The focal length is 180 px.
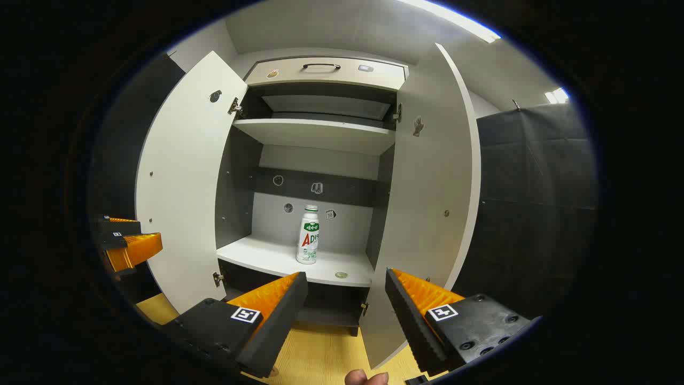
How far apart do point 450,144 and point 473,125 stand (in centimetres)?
4.5

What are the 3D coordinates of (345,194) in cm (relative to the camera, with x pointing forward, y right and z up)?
(69.0, 1.0, 0.8)

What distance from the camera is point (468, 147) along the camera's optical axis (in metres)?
0.141

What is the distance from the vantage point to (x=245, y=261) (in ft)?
1.335

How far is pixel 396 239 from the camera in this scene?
322mm

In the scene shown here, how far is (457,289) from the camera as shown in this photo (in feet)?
2.495

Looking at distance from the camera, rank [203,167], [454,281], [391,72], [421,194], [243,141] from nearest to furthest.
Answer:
1. [454,281]
2. [421,194]
3. [203,167]
4. [391,72]
5. [243,141]

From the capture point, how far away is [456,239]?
147 mm

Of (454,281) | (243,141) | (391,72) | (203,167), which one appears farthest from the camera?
(243,141)

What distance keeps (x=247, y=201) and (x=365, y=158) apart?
20.60 inches

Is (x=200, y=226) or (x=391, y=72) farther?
(x=391, y=72)

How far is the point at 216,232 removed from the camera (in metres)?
0.400

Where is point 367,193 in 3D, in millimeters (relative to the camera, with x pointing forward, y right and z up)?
(695, 101, 13)

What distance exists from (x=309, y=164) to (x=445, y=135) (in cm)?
56.2

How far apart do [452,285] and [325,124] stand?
466mm

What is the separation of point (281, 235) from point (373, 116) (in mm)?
684

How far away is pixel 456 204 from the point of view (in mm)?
159

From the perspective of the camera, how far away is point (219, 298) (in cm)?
35.3

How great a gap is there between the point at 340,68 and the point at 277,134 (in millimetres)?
327

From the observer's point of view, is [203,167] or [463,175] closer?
[463,175]

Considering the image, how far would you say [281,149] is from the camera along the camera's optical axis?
2.173 feet

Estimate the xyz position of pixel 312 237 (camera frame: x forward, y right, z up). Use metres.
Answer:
(0.493, -0.092, -0.137)

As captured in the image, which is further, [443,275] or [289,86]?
[289,86]
